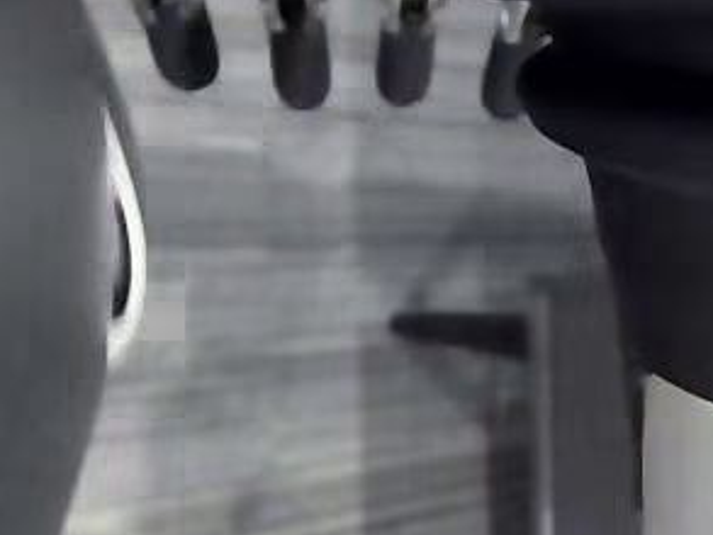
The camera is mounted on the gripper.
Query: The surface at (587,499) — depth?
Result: 47.8 centimetres
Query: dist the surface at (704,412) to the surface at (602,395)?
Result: 39.9 centimetres
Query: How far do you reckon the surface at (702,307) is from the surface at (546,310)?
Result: 43.5 centimetres
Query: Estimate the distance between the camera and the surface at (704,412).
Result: 8.4 centimetres
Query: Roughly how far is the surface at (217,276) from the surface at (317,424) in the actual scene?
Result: 17.7 centimetres
